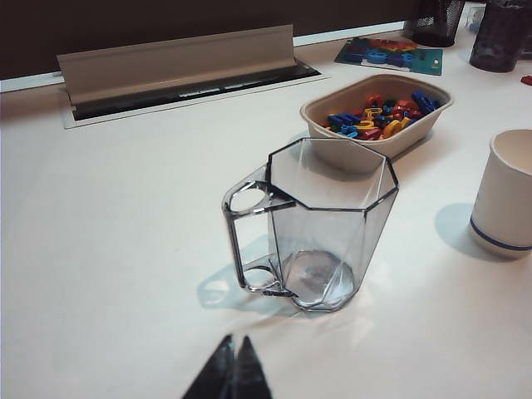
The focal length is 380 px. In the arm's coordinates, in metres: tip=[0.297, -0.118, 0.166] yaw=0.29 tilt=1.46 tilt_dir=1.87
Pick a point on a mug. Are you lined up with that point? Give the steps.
Mug: at (327, 190)
Spot straight below the gripper: below the image
Error right in the image ≈ 0.043 m
Error up in the image ≈ 0.171 m
Image right, in the arm's axes = (cos(yaw), sin(yaw)) = (cos(0.29), sin(0.29)) = (0.958, 0.286)
Image up, in the arm's axes = (-sin(yaw), cos(yaw)) = (-0.286, 0.958)
Move = error right × image right + error up × image up = 0.043 × (0.958, 0.286) + 0.171 × (-0.286, 0.958) = (-0.008, 0.176) m
Target = tip + move = (0.297, -0.118) + (-0.008, 0.176) = (0.289, 0.058) m
Distance to move = √((-0.008)² + 0.176²) = 0.176 m
Lined up (within 0.02 m)? 0.176 ≥ 0.02, so no
